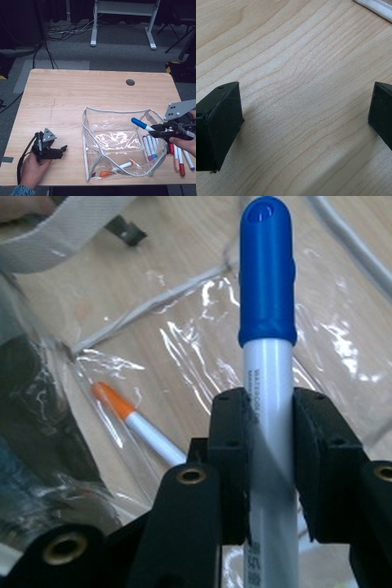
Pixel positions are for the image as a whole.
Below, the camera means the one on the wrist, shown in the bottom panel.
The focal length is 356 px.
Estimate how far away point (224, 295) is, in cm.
38.0
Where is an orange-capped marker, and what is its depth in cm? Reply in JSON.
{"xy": [129, 418], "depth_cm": 31.7}
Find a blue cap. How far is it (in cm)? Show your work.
Position in the image: (266, 270)
Edge pixels: (239, 271), (295, 271)
Apparent size = 295 - 239 = 56 px
Actual size ≈ 2.1 cm
Depth = focal length × actual size / apparent size = 356 × 2.1 / 56 = 13.3 cm
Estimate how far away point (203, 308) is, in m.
0.372
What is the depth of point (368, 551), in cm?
6.9
